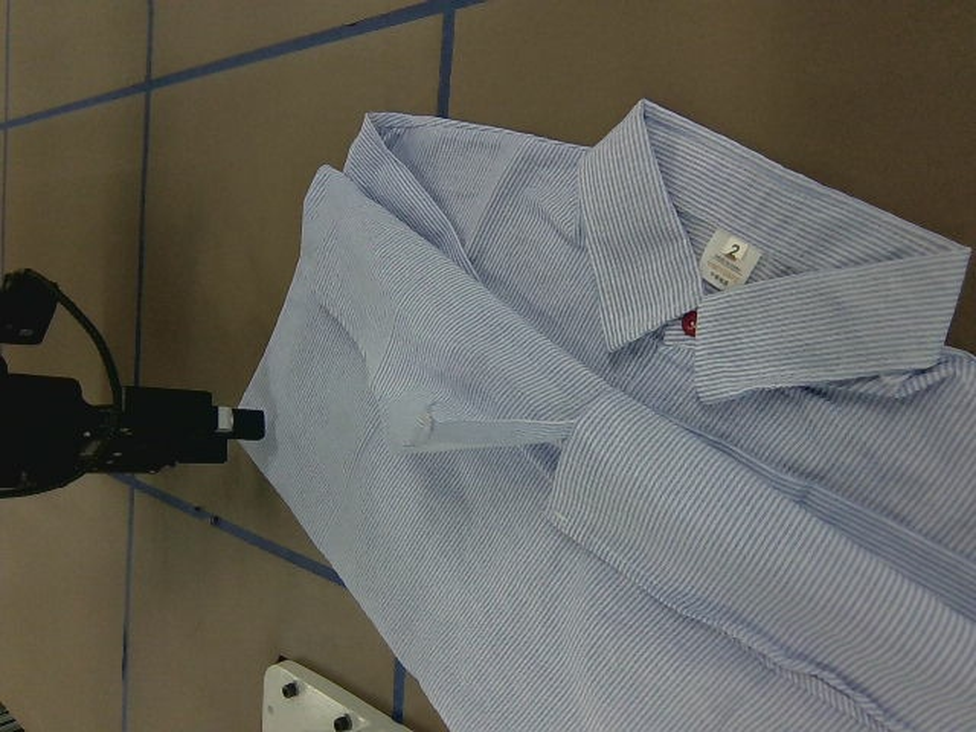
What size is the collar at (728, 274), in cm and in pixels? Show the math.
Real size ~ 17.5 cm
Edge pixels: (580, 206), (928, 367)
Apparent size = sqrt((928 - 580)**2 + (367 - 206)**2) = 383 px
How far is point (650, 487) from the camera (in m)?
0.332
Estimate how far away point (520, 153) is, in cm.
40.0
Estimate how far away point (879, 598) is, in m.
0.278
